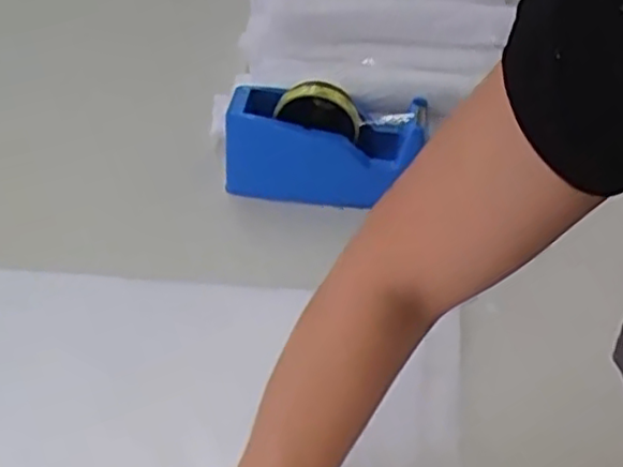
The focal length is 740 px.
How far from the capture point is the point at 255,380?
2.276 feet

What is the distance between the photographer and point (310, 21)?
2.775ft

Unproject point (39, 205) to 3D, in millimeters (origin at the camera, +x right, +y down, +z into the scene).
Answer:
(-382, -40, 1050)

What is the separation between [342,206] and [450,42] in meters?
0.221

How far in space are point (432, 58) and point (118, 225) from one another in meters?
0.523

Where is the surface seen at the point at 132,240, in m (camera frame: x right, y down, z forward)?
(-0.259, 0.010, 1.081)

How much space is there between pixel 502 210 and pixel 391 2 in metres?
0.570

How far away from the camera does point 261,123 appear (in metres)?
0.748

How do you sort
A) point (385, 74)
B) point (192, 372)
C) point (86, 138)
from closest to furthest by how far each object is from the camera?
point (192, 372)
point (385, 74)
point (86, 138)

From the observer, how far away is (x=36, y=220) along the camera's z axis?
106.3 centimetres

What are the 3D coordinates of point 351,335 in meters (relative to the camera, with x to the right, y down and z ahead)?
(0.021, 0.054, 0.392)

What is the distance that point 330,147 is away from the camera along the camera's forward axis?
0.751 metres

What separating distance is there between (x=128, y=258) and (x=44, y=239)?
0.120 m

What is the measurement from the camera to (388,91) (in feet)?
2.642

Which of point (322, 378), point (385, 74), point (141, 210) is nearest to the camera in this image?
point (322, 378)

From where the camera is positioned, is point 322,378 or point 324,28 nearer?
point 322,378

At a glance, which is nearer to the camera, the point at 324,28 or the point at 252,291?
the point at 252,291

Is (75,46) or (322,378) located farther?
(75,46)

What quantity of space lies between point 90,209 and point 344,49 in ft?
1.514

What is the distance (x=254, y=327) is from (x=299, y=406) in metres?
0.288

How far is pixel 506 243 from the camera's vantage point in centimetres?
34.3

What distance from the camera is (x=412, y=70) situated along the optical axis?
31.89 inches

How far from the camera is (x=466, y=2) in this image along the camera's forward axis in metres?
0.820
